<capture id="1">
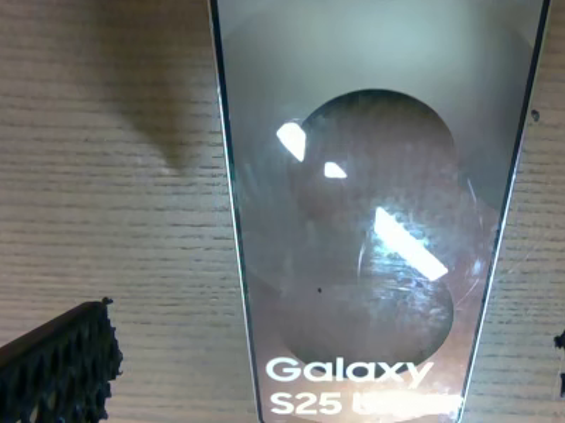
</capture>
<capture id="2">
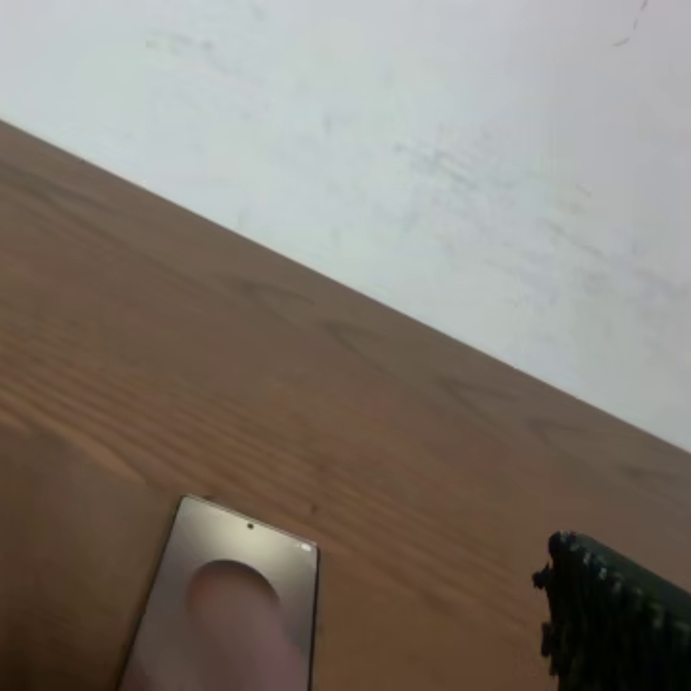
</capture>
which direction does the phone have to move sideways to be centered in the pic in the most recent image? Right.
